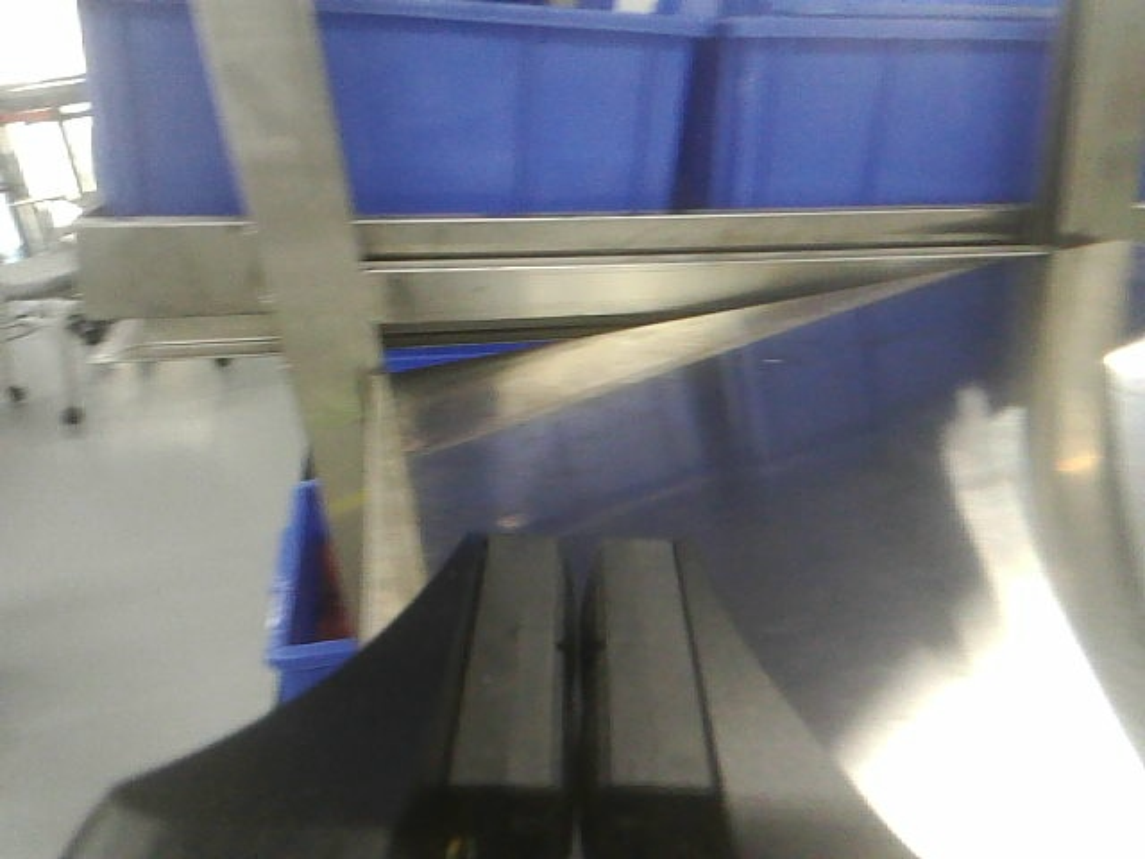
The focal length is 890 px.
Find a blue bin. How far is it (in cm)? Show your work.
Location: (825, 102)
Edges: (691, 103), (1045, 103)
Size in the image = 1045 - 691 = 354 px
Actual size ≈ 29.8 cm
Distance = focal length × actual size / size in the image = 890 × 29.8 / 354 = 74.9 cm
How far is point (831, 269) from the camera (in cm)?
71.1
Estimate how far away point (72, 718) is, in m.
1.504
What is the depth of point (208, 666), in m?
1.623
